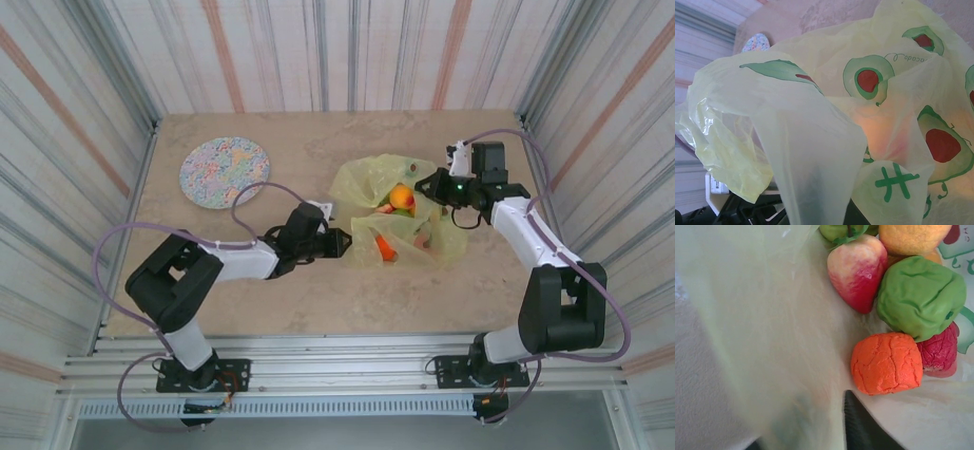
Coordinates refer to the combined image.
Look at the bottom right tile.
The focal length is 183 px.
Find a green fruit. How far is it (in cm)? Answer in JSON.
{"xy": [920, 295], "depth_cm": 13.9}
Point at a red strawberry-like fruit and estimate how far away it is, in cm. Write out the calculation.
Location: (857, 272)
Opposite edges: (827, 260), (880, 280)
Size in pixels = √((880 − 827)² + (280 − 260)²) = 57 px
Physical size ≈ 5.1 cm
Depth = focal length × physical size ÷ size in pixels = 183 × 5.1 ÷ 57 = 16.4 cm
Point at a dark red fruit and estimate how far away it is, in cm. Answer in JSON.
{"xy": [941, 353], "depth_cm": 18.3}
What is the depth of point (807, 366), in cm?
15.0
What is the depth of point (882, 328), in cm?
20.3
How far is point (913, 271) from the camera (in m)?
0.147
